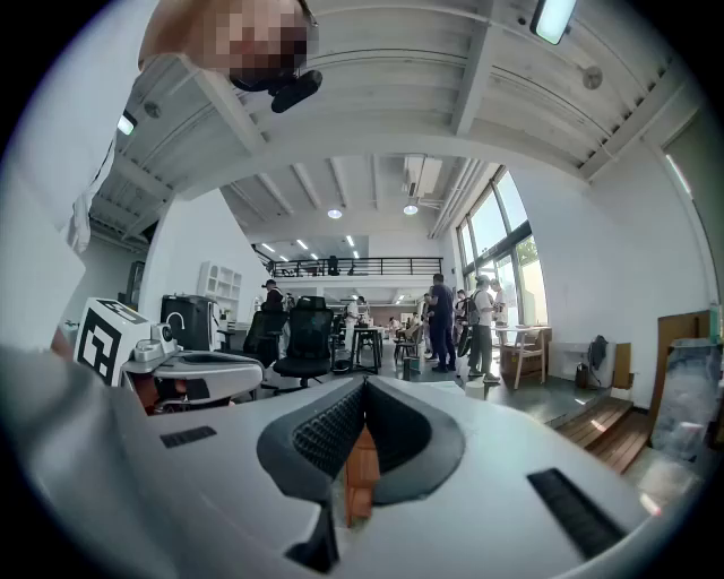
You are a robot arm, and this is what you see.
Point 320,192 or point 416,361, farther from camera?
[A] point 320,192
[B] point 416,361
[A]
Tell me the distance from the viewpoint to point 240,283.
[A] 4.1m
[B] 0.6m
[C] 2.2m
[D] 1.1m
[A]
How far does point 210,251 lie from the point of view of this shot?
[A] 3.2m
[B] 12.7m
[C] 6.3m
[A]
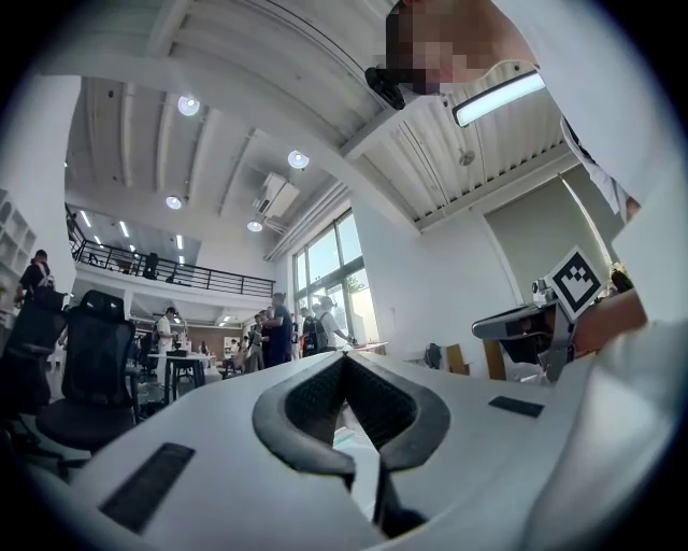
Point 454,281 or point 414,278, farther from camera?
[A] point 454,281
[B] point 414,278
[B]
Tell me the distance from the viewpoint to point 210,164.
[A] 3.8m
[B] 1.5m
[C] 2.4m
[A]
How far does point 234,297 lie from the point of view of this shot?
[A] 5.9m
[B] 9.6m
[A]
